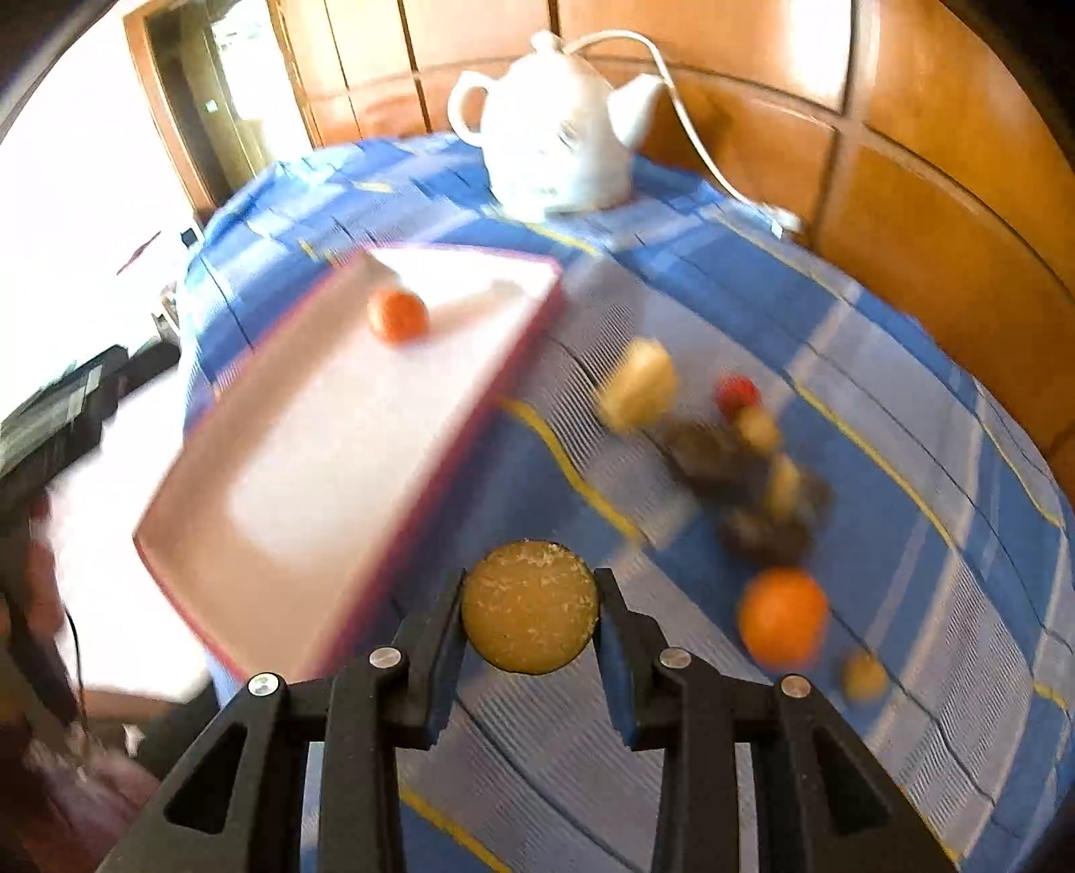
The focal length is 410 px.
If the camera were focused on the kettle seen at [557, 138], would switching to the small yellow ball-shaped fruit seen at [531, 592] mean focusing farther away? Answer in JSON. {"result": "no"}
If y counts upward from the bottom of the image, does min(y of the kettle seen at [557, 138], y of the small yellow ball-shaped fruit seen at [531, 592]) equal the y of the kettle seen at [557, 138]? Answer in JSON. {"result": "no"}
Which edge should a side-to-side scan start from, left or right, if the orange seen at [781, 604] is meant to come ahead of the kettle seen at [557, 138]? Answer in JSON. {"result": "right"}
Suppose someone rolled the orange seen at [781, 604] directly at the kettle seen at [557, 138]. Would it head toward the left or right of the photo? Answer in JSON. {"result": "left"}
